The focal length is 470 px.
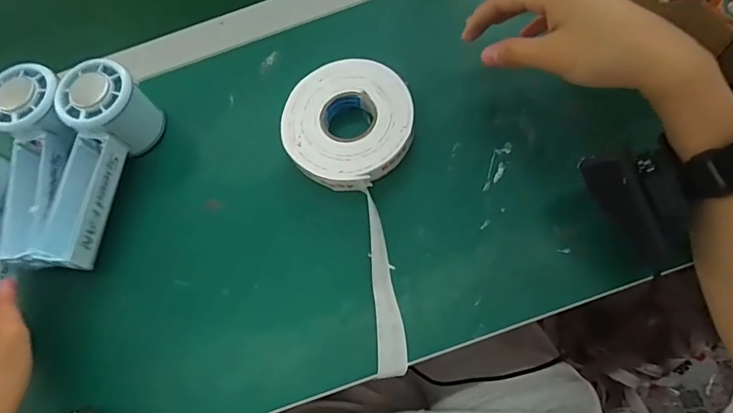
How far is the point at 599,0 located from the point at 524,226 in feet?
0.483

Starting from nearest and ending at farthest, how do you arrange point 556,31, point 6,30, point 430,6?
point 556,31, point 430,6, point 6,30

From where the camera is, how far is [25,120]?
0.348 metres

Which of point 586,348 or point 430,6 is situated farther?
point 586,348

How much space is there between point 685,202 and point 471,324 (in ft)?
0.472

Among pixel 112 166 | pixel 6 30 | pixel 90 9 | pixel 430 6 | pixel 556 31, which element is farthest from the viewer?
pixel 90 9

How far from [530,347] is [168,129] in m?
0.392

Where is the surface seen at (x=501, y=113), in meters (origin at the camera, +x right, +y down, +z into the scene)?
(0.105, -0.073, 0.366)

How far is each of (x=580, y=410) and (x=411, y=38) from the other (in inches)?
15.59

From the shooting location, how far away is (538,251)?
1.062ft

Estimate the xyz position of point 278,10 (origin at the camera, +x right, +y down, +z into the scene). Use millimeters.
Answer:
(-80, -178, 429)

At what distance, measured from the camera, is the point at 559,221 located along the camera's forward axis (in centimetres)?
32.8

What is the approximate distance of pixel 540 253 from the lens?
0.323 meters

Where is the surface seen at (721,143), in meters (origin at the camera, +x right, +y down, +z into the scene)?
(0.188, -0.033, 0.250)

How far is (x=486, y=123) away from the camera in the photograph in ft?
1.196

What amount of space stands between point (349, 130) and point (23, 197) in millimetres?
245

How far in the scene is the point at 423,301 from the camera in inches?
12.66

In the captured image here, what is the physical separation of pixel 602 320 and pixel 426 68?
1.915 ft

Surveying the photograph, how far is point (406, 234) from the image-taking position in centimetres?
33.9

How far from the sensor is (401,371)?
0.309 metres

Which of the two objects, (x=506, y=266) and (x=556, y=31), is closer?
(x=556, y=31)

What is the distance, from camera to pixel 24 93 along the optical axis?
0.355 metres

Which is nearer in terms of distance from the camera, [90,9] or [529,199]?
[529,199]
